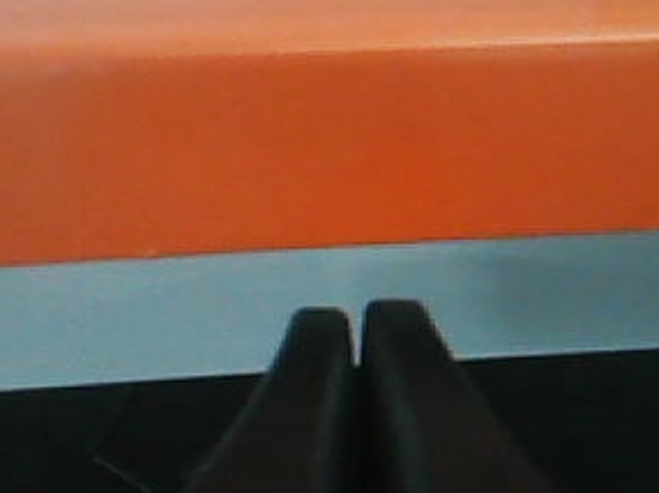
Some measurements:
1. Would you say the point at (404, 40) is behind the point at (344, 261), depth-wise, from the camera's view?
Nope.
2. Would you say the point at (372, 286) is behind the point at (120, 243), depth-wise, from the camera's view?
Yep.
3. Would you say the point at (289, 296) is behind the point at (300, 344), depth-wise, from the camera's view?
Yep.
4. depth of the point at (240, 233)
Use a full sentence.
From the lens, the point at (240, 233) is about 0.120 meters away.
